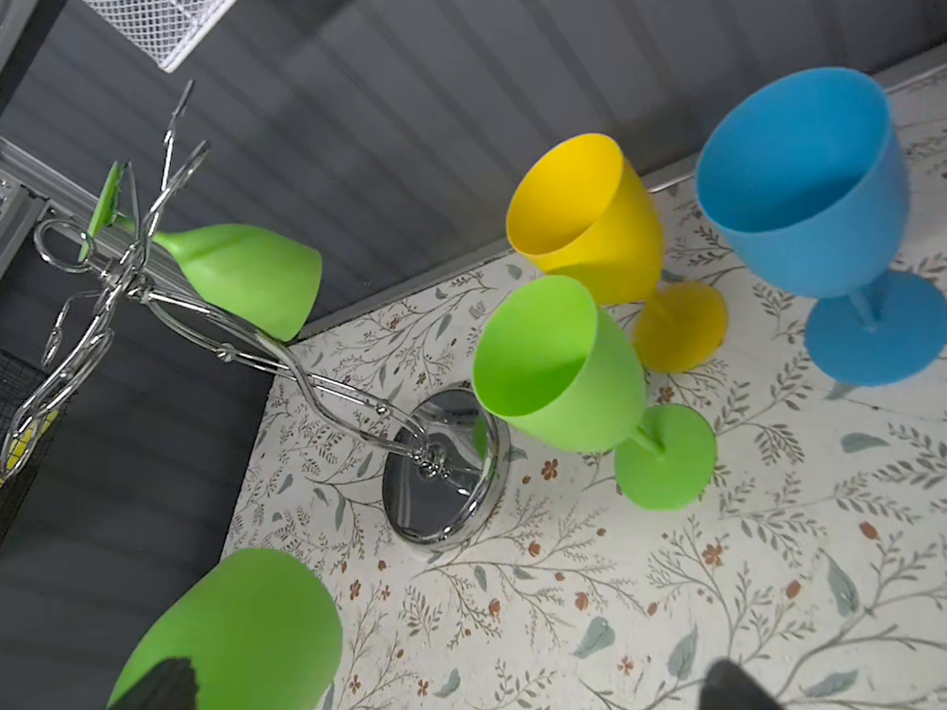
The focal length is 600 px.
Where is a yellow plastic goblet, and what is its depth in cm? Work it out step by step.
Pixel: (568, 207)
Edge pixels: (541, 159), (683, 371)
Span in the image = √((683 - 541)² + (371 - 159)²) = 255 px
Real span ≈ 18.6 cm
Distance = focal length × real span / span in the image = 600 × 18.6 / 255 = 43.8 cm
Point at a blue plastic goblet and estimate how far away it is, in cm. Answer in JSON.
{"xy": [798, 171], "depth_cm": 31.5}
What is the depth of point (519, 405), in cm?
35.4
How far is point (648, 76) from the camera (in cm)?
50.1
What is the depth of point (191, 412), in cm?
84.0
